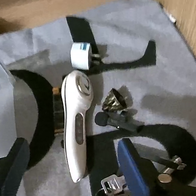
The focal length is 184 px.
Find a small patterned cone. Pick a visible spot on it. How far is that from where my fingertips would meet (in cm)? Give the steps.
Where the fingertips would meet: pixel (74, 147), depth: about 12.9 cm
Small patterned cone: pixel (114, 102), depth: about 24.1 cm
Forward = object depth - fingertip depth = 24.1 - 12.9 = 11.2 cm
Right of the fingertips: about 5.4 cm
Down from the fingertips: about -3.0 cm
Straight-line distance = sqrt(forward^2 + right^2 + down^2) = sqrt(11.2^2 + 5.4^2 + (-3.0)^2) = 12.8 cm
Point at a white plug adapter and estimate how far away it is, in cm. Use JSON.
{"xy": [81, 54], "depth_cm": 28.4}
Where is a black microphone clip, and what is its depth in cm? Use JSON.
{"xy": [115, 120], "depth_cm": 23.7}
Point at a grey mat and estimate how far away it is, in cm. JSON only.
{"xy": [166, 78], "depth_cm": 26.8}
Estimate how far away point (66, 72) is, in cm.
31.4
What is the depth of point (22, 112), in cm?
29.0
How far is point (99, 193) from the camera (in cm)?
20.4
